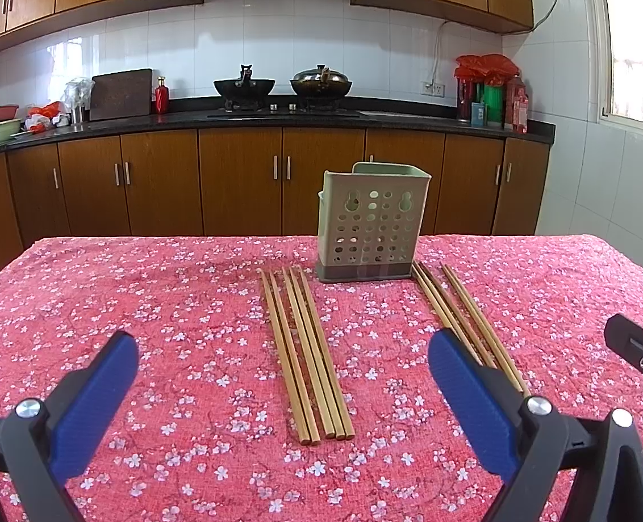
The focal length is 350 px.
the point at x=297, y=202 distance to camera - 1.58 m
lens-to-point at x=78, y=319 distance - 0.31 m
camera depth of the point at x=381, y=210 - 0.41 m
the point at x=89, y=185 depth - 1.37 m
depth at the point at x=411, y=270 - 0.47 m
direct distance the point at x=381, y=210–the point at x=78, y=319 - 0.37 m
